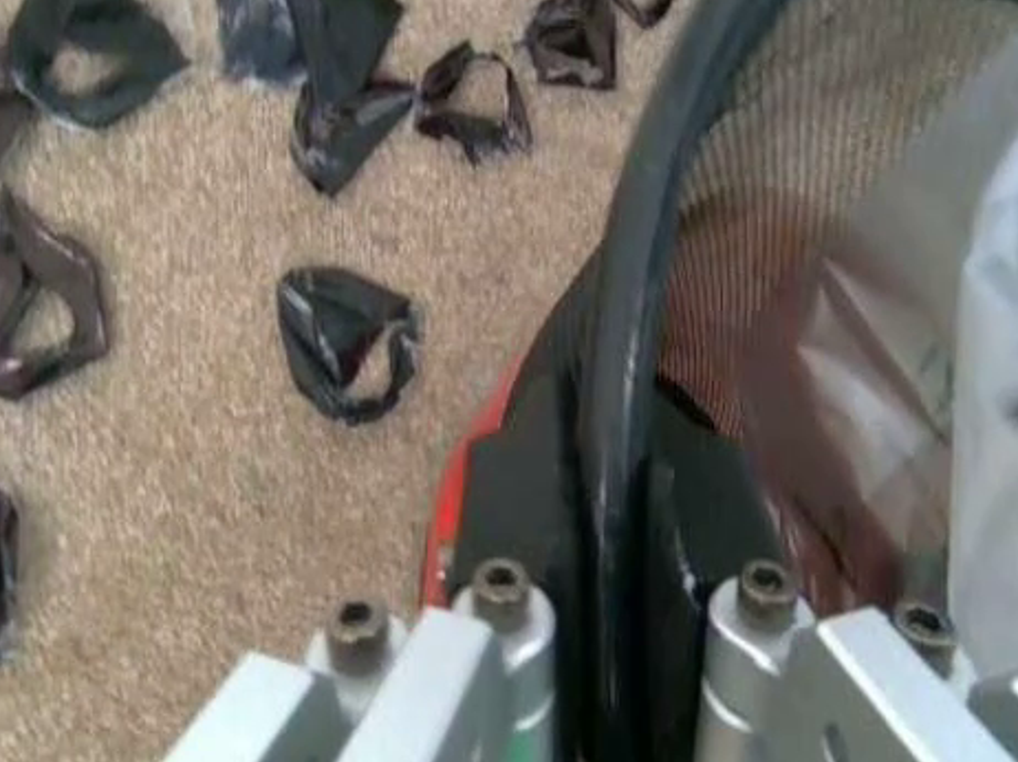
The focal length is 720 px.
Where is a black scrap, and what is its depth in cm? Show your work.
Pixel: (336, 316)
Opposite edges: (285, 345), (417, 345)
Size in the image = 417 - 285 = 132 px
True size ≈ 6.3 cm
Depth = focal length × true size / size in the image = 720 × 6.3 / 132 = 34.4 cm
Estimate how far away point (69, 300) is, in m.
0.30
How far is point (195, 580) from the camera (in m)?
0.30
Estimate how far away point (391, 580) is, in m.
0.33
